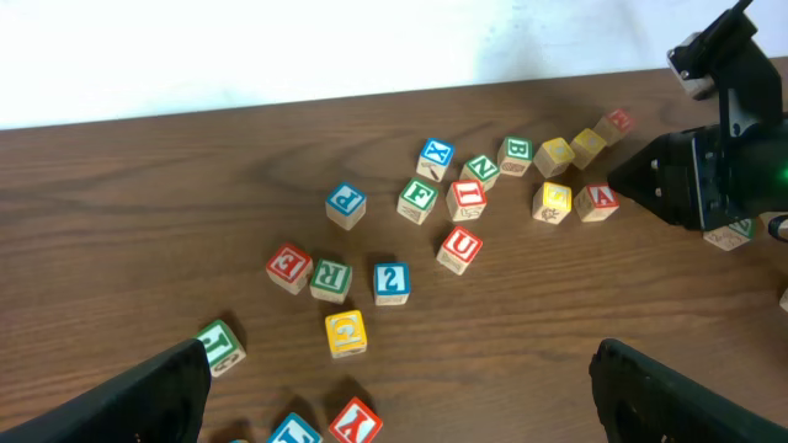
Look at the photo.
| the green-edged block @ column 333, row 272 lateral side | left |
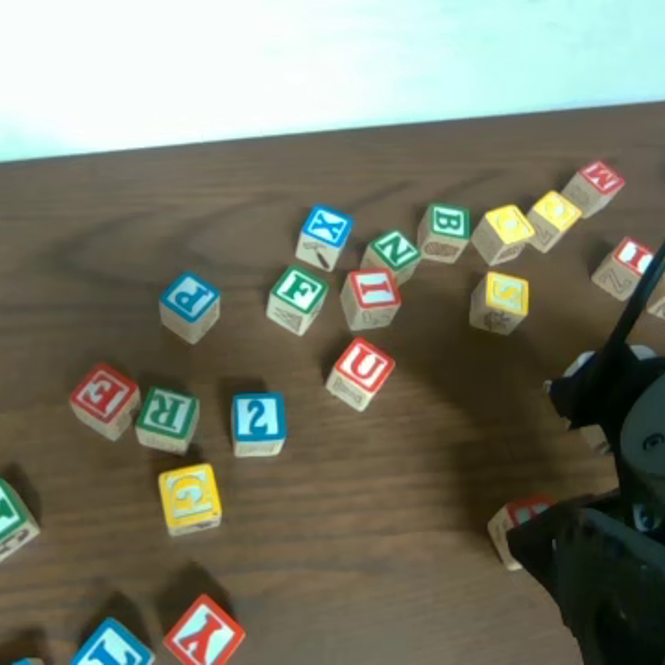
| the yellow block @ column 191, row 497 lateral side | left |
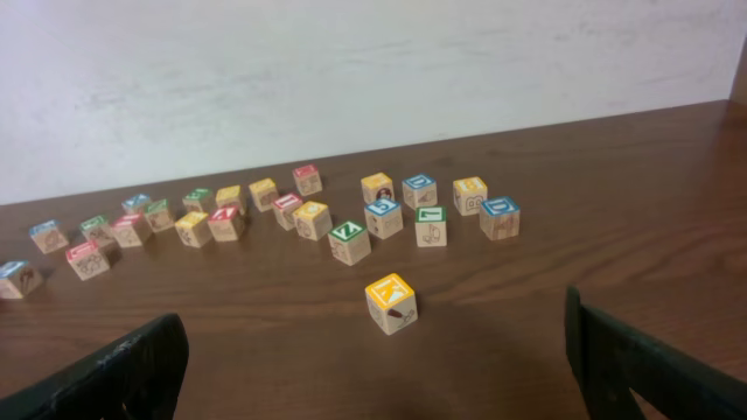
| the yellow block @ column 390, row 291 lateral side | right |
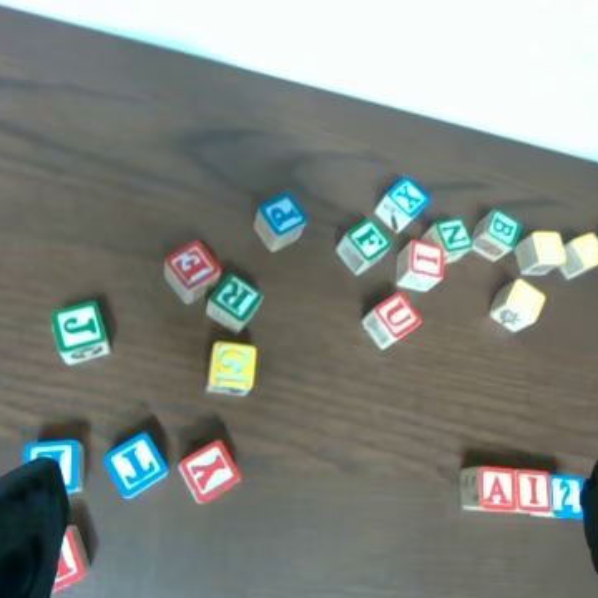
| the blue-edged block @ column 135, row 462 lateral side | left |
